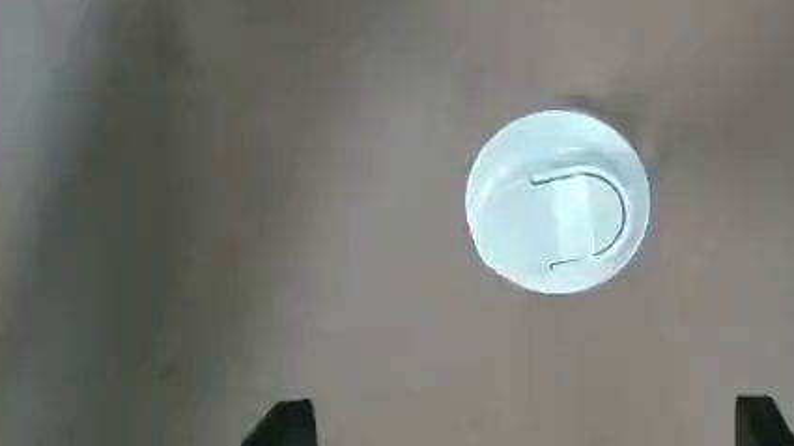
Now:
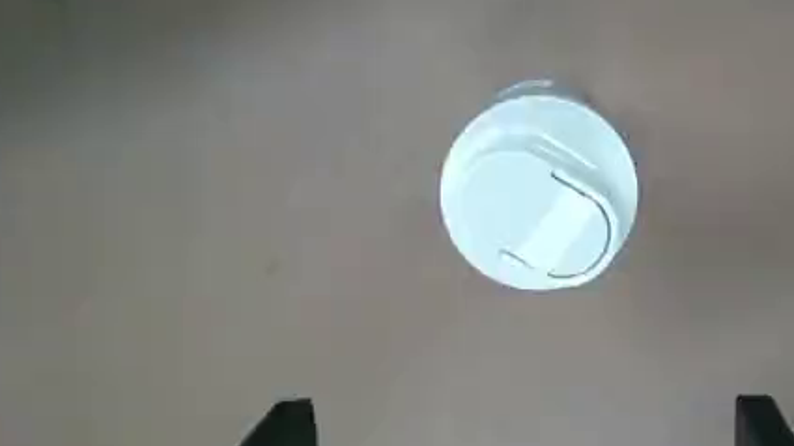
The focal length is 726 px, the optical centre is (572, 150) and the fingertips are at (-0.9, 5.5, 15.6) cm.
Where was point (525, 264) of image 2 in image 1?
[574, 259]
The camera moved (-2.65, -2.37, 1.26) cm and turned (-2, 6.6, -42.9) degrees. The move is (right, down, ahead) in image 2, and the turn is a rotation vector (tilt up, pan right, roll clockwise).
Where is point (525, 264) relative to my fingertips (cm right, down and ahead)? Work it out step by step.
Match in image 1: (574, 259)
Lens distortion: small
Without the rotation = (574, 259) rotated by (2, -6.6, 42.9) degrees = (431, 179)
Disparity in x = 431 - 525 = -94 px
Pixels from centre = 431 - 572 = -141 px
Depth = (focal length × move right - pixels from centre × move ahead) / disparity = (726 × (-2.65) - (-141) × 1.26) / (-94) = (-1923.9 - (-177.66)) / (-94) = -1746.24 / (-94) = 18.6 cm
Right of the camera = (x - centre x) × depth / focal length = (525 - 572) × 18.6 / 726 = -1.2 cm
Down from the camera = (y - centre y) × depth / focal length = (264 - 150) × 18.6 / 726 = 2.9 cm
Offset = (right, down, depth) - fingertips = (-1.2, 2.9, 18.6) - (-0.9, 5.5, 15.6) = (-0.3, -2.6, 3.0) cm
If I closed now, would that point be between the fingertips? no
